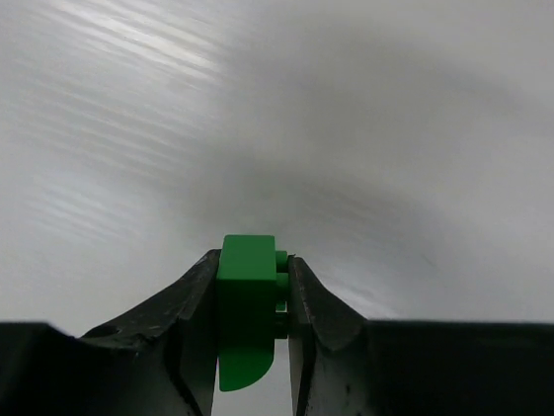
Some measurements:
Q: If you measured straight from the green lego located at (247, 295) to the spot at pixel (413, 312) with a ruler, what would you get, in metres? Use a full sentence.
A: The segment joining the green lego located at (247, 295) and the spot at pixel (413, 312) has a length of 0.12m.
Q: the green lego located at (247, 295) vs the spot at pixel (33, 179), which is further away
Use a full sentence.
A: Given the green lego located at (247, 295) and the spot at pixel (33, 179), the farther one from the lens is the spot at pixel (33, 179).
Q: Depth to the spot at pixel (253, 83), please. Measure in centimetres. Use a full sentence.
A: Measured from the camera, the spot at pixel (253, 83) is 16cm away.
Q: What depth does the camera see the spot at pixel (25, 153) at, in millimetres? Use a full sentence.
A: Along the camera's viewing axis, the spot at pixel (25, 153) is 166mm out.
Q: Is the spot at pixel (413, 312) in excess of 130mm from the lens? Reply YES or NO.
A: YES.
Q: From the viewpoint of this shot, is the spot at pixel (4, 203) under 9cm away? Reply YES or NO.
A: NO.
